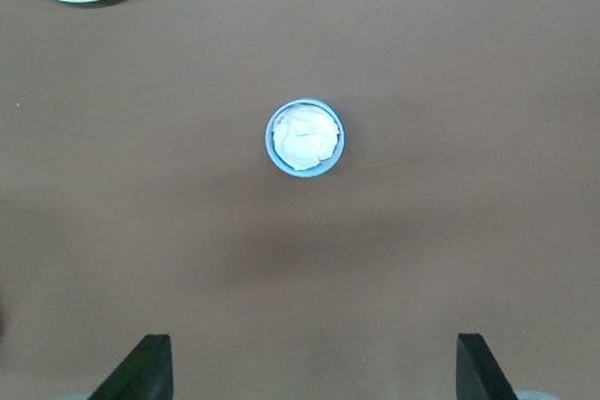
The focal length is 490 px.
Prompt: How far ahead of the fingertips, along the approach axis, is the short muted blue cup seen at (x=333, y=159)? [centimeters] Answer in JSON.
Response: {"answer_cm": 34.5}

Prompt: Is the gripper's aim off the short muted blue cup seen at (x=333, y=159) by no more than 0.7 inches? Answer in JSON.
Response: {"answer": false}

